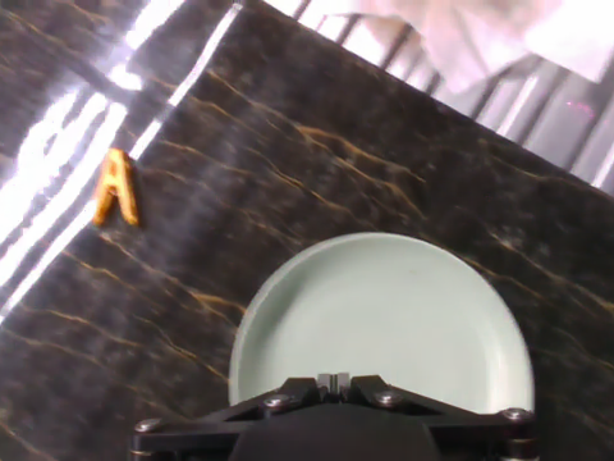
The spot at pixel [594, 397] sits 40 cm from the camera.
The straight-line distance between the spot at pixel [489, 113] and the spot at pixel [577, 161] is 8 cm.
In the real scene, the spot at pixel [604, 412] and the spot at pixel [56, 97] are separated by 47 cm, point to point.
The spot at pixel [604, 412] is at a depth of 40 cm.
